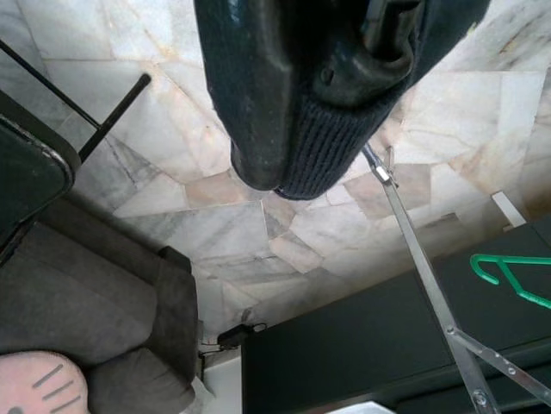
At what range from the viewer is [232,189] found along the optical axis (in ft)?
3.684

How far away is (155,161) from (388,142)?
69.5 cm

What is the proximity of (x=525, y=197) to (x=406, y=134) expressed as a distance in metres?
0.613

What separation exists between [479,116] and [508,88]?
0.316ft

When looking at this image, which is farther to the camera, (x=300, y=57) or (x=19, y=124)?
(x=19, y=124)

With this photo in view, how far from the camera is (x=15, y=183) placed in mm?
550

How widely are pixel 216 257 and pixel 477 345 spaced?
1050mm

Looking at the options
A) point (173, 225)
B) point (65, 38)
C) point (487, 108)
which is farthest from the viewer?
point (173, 225)

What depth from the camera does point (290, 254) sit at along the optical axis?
1.397 metres

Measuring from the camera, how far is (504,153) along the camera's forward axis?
111.6 centimetres

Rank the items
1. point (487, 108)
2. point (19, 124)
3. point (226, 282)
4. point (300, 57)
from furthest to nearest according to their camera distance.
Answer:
point (226, 282) > point (487, 108) > point (19, 124) > point (300, 57)

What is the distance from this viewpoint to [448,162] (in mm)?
1121

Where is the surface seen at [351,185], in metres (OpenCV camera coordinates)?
(0.246, -0.089, 1.152)

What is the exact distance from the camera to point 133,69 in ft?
2.734

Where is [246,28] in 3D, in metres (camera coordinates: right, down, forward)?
(-0.007, -0.040, 0.075)

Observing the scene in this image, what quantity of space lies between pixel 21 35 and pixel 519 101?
50.16 inches

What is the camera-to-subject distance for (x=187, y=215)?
46.98 inches

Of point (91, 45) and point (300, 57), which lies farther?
point (91, 45)

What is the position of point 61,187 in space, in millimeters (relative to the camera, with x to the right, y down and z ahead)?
(-353, -40, 566)

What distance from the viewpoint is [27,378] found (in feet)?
2.727

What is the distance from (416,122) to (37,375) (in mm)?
1192

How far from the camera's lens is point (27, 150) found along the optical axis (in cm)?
50.8

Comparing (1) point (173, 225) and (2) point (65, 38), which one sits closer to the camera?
(2) point (65, 38)
